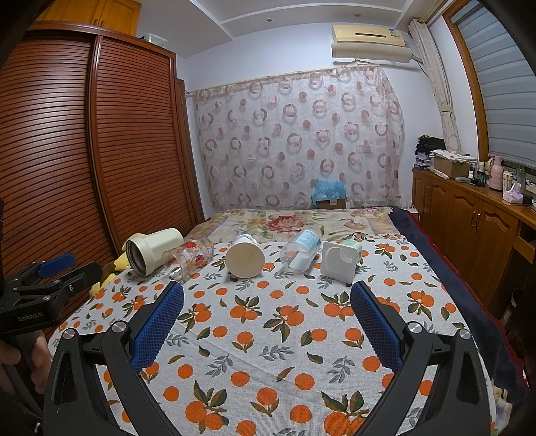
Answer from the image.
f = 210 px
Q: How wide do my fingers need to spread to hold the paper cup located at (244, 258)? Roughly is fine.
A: 3 inches
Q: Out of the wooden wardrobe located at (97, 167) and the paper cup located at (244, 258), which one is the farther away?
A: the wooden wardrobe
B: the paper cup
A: A
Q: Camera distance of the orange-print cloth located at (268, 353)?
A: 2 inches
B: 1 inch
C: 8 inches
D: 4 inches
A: C
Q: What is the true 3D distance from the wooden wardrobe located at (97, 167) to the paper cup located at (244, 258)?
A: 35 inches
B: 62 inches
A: A
